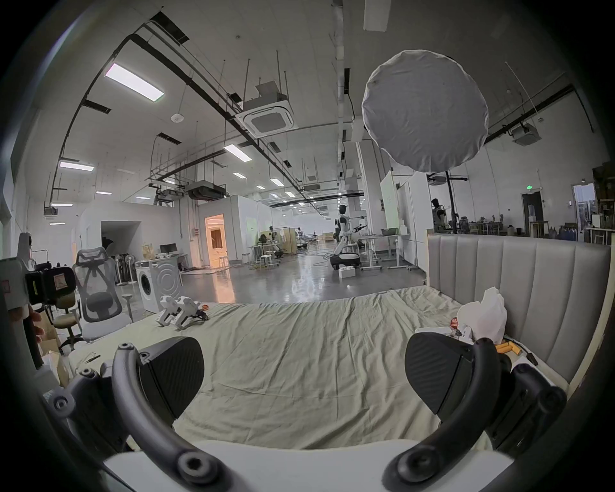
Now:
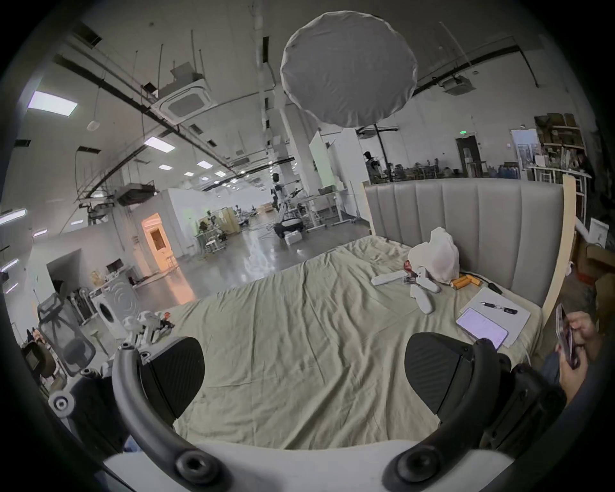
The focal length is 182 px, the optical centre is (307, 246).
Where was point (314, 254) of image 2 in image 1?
[364, 292]
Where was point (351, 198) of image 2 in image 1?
[412, 245]
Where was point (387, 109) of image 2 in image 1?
[459, 156]
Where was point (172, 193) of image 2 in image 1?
[241, 201]
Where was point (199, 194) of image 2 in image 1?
[266, 209]
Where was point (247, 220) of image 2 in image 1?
[305, 244]
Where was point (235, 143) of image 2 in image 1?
[309, 168]
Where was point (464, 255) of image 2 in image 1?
[512, 320]
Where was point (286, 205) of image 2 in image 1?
[347, 238]
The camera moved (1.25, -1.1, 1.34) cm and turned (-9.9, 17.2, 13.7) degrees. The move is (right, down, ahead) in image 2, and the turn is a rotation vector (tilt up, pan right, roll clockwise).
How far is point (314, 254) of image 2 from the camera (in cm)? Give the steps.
In image 1: (364, 292)
Lens distortion: small
Without the rotation = (364, 292) rotated by (9.9, -17.2, -13.7) degrees = (312, 251)
Shift in y = 251 - 254 = -3 px, too small to triangulate
Depth ≈ 276.0 cm
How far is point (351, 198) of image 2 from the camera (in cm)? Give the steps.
In image 1: (412, 245)
Lens distortion: too large to triangulate
Depth ≈ 373.7 cm
